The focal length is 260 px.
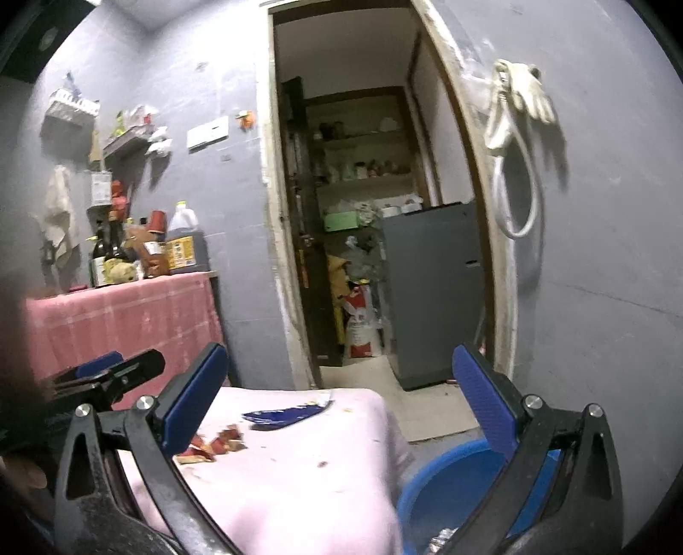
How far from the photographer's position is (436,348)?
1124mm

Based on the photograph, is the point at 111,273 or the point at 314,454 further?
the point at 111,273

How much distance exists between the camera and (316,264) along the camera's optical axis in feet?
5.181

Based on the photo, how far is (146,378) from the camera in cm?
12.4

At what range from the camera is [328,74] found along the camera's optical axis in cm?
160.6

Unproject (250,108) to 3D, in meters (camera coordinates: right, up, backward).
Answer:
(-0.297, 0.562, -0.745)

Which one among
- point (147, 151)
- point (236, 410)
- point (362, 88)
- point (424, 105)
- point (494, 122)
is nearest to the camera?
point (236, 410)

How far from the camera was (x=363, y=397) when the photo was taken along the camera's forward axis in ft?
1.278

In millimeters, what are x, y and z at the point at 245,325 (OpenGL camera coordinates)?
(-297, -176, -808)

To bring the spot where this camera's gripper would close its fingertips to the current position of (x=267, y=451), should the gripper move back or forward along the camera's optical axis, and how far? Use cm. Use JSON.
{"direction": "forward", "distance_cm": 14.5}

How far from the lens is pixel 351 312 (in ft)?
5.526

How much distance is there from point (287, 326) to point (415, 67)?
1.930 metres

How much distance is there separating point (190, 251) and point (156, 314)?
0.931 ft

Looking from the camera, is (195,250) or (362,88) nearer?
(195,250)

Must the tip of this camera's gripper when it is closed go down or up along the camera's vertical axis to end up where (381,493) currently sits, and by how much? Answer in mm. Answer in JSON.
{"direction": "down", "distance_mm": 188}

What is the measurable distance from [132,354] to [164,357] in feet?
0.336

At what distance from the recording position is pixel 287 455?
10.31 inches

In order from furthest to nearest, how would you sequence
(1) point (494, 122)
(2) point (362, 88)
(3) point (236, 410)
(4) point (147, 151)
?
1. (2) point (362, 88)
2. (4) point (147, 151)
3. (1) point (494, 122)
4. (3) point (236, 410)

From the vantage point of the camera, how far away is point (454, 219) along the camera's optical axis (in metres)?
1.073

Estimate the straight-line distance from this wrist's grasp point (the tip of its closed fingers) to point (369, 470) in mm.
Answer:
207

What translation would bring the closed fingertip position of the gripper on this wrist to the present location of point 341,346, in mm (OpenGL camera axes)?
(30, -472, -1594)

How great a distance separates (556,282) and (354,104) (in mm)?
2034

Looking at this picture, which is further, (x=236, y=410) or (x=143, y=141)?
(x=143, y=141)

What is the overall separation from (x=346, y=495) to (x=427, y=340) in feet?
3.358

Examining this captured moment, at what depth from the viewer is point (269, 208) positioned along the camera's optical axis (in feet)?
2.543

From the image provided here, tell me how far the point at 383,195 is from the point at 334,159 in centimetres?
49.4

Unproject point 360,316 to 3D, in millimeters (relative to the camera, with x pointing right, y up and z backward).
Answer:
(154, -293, -1673)
